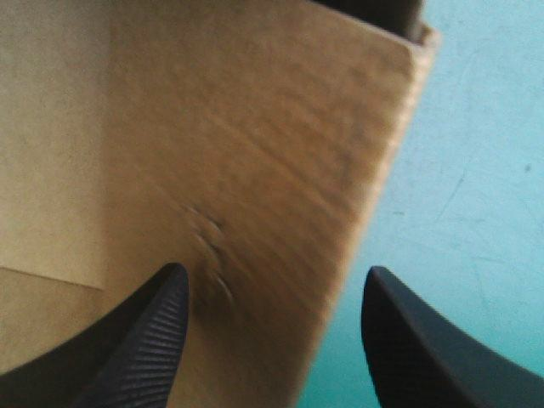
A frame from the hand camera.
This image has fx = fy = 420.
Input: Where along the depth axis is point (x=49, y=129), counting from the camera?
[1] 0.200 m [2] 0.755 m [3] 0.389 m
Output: 1
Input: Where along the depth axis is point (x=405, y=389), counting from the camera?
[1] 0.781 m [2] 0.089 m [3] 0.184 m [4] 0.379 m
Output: 2
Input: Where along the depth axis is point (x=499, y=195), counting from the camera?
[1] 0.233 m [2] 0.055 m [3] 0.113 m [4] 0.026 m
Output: 1
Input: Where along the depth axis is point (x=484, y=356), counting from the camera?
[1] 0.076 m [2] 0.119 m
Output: 1
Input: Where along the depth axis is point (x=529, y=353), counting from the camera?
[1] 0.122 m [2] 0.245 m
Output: 2
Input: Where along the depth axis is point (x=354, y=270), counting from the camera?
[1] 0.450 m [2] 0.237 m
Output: 2
